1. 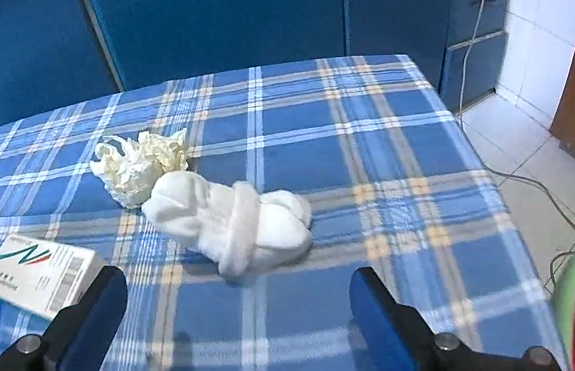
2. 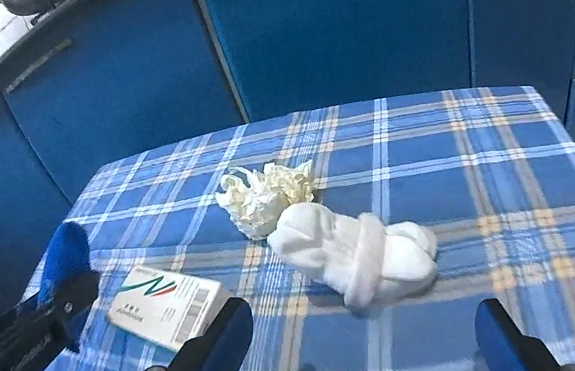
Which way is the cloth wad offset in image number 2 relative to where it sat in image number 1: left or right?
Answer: right
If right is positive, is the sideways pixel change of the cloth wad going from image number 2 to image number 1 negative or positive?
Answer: negative
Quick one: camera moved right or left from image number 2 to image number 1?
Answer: right
